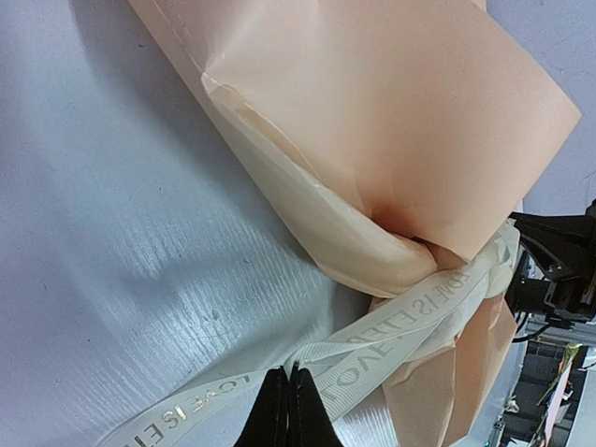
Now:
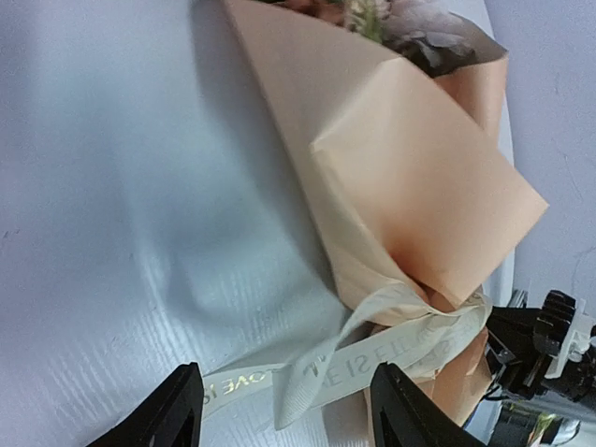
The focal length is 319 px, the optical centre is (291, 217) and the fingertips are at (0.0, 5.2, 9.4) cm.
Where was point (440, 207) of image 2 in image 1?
[428, 140]
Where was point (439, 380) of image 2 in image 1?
[460, 345]
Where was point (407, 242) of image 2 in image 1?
[390, 197]
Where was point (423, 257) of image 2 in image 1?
[416, 210]
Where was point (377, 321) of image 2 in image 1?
[373, 293]
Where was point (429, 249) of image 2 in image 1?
[424, 198]
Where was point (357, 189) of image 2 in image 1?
[300, 141]
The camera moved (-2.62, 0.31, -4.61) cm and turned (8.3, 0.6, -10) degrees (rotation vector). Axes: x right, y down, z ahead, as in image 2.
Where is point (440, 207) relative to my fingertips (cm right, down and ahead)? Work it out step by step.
Same point in image 1: (428, 140)
Lens distortion: too large to triangulate
Estimated depth ≈ 13.6 cm
Right of the camera ≈ 6.8 cm
Down from the camera ≈ -0.5 cm
Offset = (right, down, depth) − fingertips = (6.8, -0.5, 13.6) − (0.0, 5.2, 9.4) = (6.8, -5.7, 4.2) cm
Is that point where the fingertips would close? no
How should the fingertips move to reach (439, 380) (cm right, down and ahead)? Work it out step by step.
Same point in image 1: (460, 345)
Lens distortion: too large to triangulate
Estimated depth ≈ 21.7 cm
Right of the camera ≈ 12.0 cm
Down from the camera ≈ 13.2 cm
Offset = (right, down, depth) − fingertips = (12.0, 13.2, 21.7) − (0.0, 5.2, 9.4) = (12.0, 8.0, 12.3) cm
Is that point where the fingertips would close? no
